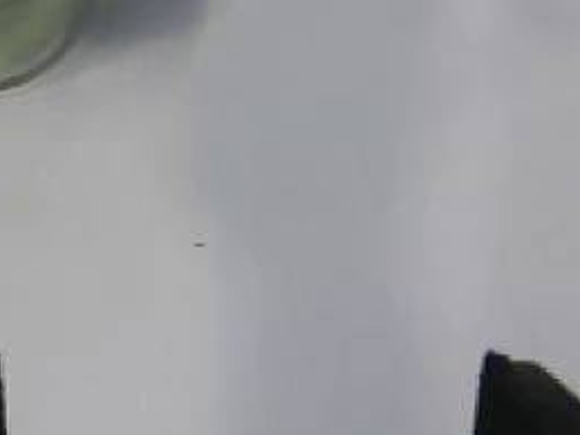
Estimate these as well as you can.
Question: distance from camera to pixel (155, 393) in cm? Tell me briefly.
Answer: About 31 centimetres from the camera.

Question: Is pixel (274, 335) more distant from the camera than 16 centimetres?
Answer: Yes

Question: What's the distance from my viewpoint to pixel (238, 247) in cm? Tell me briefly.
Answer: Somewhere near 32 centimetres.

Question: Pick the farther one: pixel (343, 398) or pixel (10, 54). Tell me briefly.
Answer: Probably pixel (343, 398).

